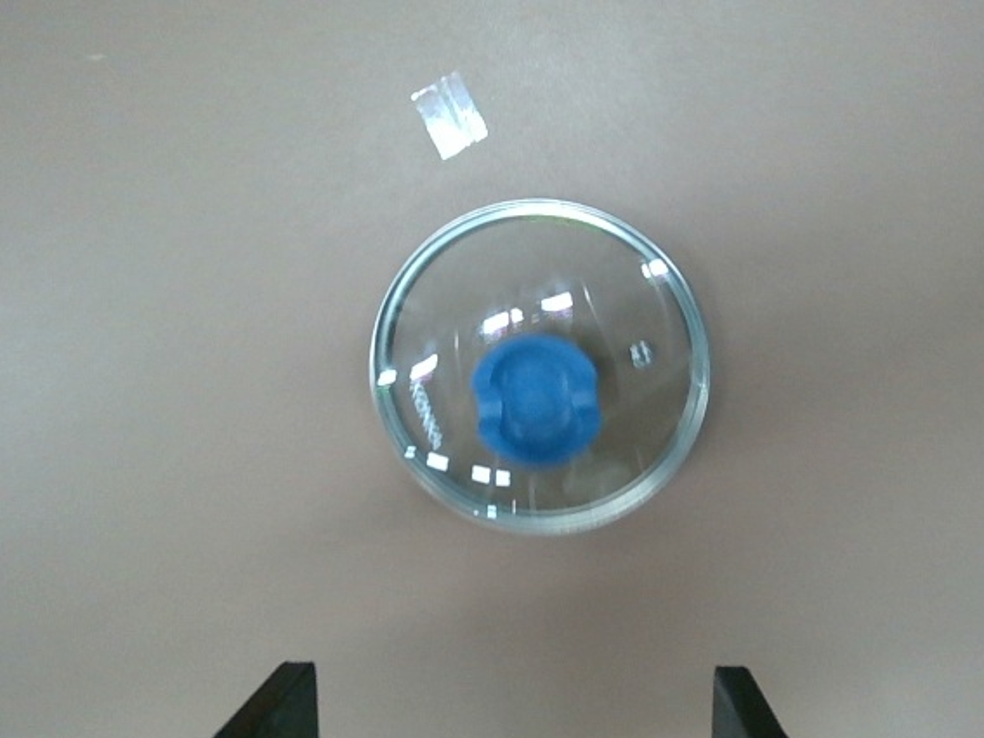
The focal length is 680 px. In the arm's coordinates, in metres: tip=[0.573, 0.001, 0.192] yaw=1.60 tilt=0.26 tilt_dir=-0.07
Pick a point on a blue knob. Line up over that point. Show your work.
Blue knob: pixel (533, 398)
Where the gripper would land: (545, 447)
Gap right in the image ~ -0.004 m
Gap up in the image ~ 0.023 m
Image right, in the arm's axes = (cos(yaw), sin(yaw)) = (cos(1.60), sin(1.60)) = (-0.029, 1.000)
Image up, in the arm's axes = (-sin(yaw), cos(yaw)) = (-1.000, -0.029)
Move = gap right * image right + gap up * image up = -0.004 * (-0.029, 1.000) + 0.023 * (-1.000, -0.029) = (-0.023, -0.005) m
Target = tip + move = (0.573, 0.001) + (-0.023, -0.005) = (0.550, -0.004) m
Distance to move = sqrt((-0.023)**2 + (-0.005)**2) = 0.024 m
Lined up before moving (within 0.02 m)? 0.024 >= 0.02, so no
